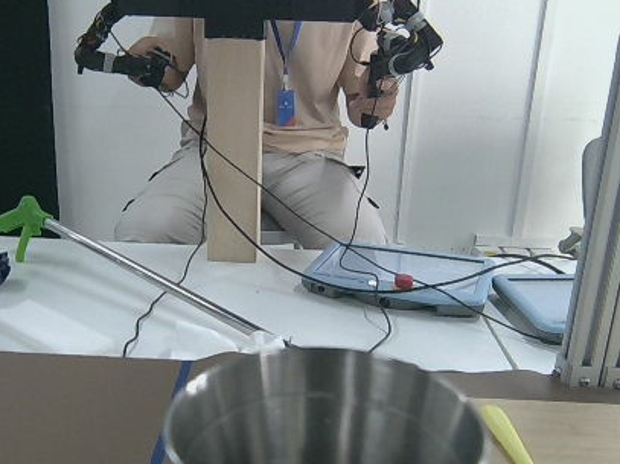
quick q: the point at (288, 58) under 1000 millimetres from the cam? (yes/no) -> no
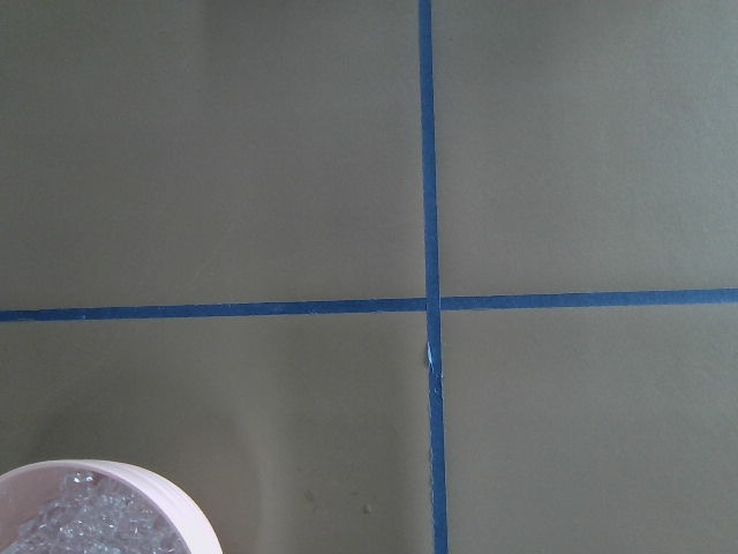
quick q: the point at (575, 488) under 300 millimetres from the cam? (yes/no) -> no
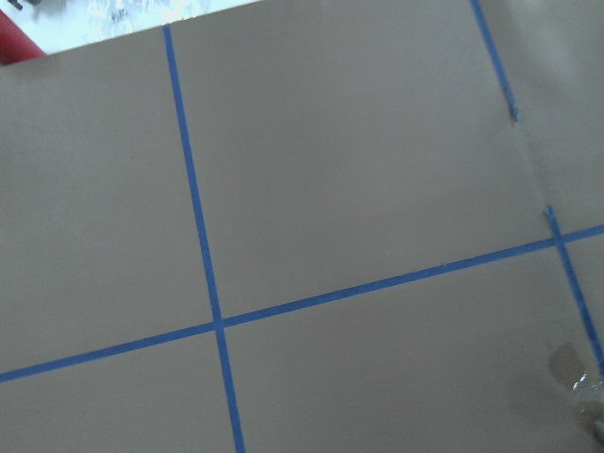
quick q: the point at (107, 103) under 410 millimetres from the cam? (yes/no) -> no
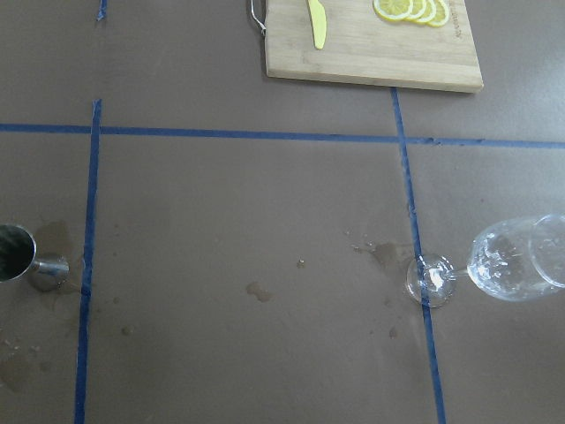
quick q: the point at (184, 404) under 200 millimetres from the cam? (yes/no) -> no
